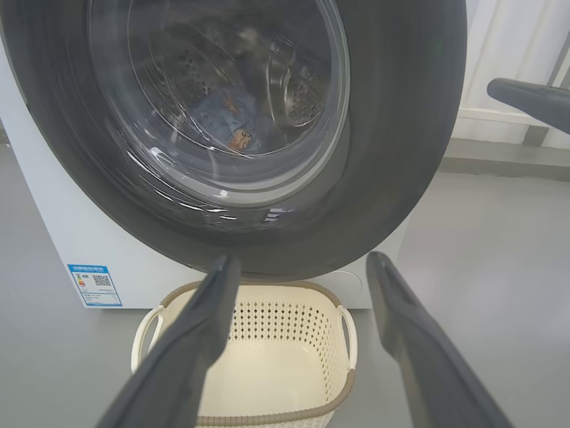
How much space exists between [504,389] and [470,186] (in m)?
0.819

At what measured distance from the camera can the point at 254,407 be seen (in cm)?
51.2

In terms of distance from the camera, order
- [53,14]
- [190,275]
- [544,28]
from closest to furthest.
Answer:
[53,14], [190,275], [544,28]

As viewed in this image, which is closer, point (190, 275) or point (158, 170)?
point (158, 170)

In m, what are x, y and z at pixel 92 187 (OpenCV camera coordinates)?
(-0.249, -0.035, 0.431)

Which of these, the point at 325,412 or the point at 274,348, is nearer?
the point at 325,412

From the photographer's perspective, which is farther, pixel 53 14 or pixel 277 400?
pixel 277 400

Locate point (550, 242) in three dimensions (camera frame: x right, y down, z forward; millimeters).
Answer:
(797, 86, 888)

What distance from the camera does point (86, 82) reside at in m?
0.393

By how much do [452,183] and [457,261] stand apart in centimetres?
47.6

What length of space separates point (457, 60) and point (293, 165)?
0.270 metres

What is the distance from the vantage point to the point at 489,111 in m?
1.283

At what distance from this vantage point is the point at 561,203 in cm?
107.6

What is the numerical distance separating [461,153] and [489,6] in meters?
0.555

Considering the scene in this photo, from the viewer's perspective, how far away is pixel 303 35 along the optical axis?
0.387m

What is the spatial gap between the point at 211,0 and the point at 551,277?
962mm

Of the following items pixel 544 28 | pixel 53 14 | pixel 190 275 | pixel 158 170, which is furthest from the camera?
pixel 544 28

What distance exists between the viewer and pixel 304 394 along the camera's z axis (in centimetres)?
52.7

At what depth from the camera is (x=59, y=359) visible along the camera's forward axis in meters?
0.576

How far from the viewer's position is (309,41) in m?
0.386

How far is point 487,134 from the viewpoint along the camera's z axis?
4.663 feet

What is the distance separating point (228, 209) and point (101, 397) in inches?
14.62

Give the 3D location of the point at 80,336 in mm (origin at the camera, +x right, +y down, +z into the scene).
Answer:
(-374, 225, 613)
